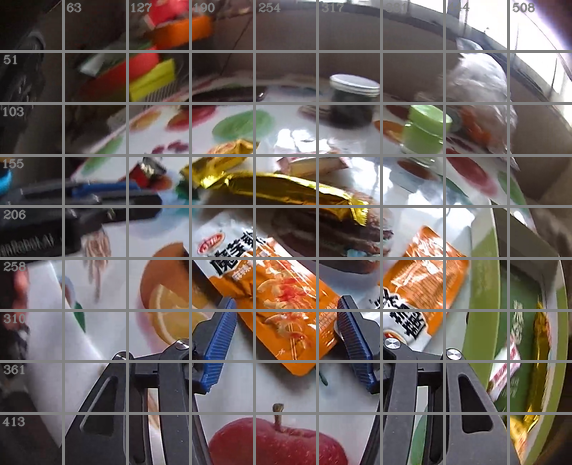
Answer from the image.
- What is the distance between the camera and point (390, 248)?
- 5.9 inches
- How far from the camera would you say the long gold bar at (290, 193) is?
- 6.3 inches
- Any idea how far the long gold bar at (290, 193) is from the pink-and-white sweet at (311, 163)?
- 1.8 inches
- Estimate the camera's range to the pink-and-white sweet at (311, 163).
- 7.2 inches
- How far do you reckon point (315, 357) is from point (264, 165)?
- 6.8 inches
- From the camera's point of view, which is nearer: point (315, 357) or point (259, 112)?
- point (315, 357)
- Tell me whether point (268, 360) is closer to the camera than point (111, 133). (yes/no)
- yes
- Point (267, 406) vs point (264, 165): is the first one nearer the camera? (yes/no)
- yes
